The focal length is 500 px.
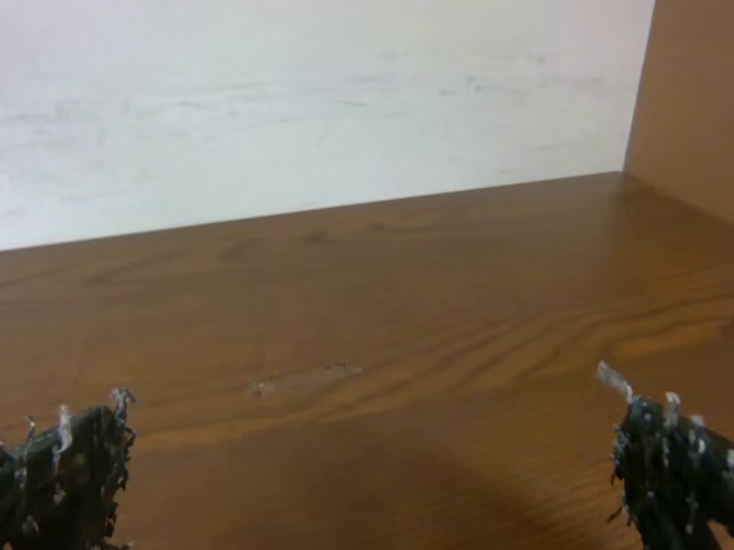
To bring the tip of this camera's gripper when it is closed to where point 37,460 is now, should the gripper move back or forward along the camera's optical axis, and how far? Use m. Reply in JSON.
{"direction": "back", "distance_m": 0.020}

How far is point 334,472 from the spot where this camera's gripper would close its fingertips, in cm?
21.1

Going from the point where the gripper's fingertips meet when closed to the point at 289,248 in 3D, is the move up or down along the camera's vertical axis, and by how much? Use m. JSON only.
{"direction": "up", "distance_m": 0.063}

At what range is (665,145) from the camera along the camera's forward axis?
627 millimetres

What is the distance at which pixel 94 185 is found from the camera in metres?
0.544

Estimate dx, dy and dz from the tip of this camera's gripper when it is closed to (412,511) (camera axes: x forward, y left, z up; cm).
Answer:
(17.3, -2.6, -9.3)

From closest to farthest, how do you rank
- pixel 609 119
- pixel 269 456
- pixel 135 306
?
pixel 269 456, pixel 135 306, pixel 609 119

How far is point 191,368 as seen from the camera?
0.371 metres

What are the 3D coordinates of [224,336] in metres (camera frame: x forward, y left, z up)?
(0.403, 0.117, -0.051)

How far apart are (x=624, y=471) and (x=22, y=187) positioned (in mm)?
619

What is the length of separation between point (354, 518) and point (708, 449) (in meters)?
0.227

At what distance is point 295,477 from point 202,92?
417mm

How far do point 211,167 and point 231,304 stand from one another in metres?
0.204

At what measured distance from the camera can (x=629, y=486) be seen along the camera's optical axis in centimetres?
9.1

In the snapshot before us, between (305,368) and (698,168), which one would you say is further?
(698,168)

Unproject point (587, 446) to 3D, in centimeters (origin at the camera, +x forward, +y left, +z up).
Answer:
(30.1, -13.3, -10.4)

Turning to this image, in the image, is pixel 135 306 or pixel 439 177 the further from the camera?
pixel 439 177

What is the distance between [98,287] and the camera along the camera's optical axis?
476mm

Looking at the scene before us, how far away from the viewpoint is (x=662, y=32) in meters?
0.601

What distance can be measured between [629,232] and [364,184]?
30.8cm

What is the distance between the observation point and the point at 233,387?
1.158ft

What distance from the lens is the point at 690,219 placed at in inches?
22.47

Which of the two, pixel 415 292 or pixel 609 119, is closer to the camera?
pixel 415 292

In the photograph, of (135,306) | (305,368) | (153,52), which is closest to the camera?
(305,368)

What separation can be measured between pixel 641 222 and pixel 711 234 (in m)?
0.069

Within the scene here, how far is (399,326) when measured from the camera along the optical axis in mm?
408

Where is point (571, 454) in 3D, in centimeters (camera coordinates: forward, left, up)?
(29.5, -12.1, -10.7)
